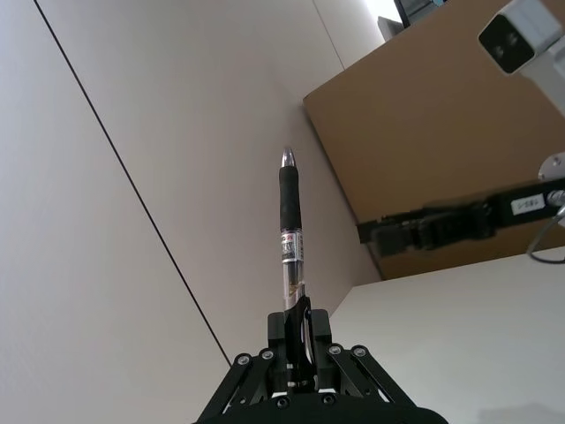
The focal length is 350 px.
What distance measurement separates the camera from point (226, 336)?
0.589m

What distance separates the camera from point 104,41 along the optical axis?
57.6cm

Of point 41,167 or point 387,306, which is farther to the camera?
point 387,306

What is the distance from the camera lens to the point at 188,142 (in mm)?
652

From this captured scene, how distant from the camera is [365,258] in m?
0.991

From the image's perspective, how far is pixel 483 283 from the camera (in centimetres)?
69.8

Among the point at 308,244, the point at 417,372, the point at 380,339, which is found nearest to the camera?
the point at 417,372

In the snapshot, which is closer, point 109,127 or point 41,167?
point 41,167

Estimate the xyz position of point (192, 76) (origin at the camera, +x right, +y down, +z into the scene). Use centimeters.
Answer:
(-18.4, -26.3, 70.0)

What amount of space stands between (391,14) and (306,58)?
1078mm

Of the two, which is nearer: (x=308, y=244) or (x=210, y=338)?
(x=210, y=338)

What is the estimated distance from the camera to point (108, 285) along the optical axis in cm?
47.7

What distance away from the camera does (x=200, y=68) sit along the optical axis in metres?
0.721

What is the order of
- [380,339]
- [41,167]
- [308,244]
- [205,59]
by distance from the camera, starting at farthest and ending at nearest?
[308,244] → [205,59] → [380,339] → [41,167]

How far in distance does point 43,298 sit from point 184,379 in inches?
8.84

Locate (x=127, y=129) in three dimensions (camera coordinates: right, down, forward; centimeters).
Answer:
(-25.7, -12.7, 56.8)

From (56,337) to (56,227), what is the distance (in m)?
0.138

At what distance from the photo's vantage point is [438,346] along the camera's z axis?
556 millimetres

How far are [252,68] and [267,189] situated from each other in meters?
0.308

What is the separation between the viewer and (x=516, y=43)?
0.249 metres

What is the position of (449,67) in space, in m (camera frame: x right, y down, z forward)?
(0.345, -0.289, 0.718)

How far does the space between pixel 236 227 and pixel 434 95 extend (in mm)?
511

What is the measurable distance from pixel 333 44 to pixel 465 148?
26.38 inches
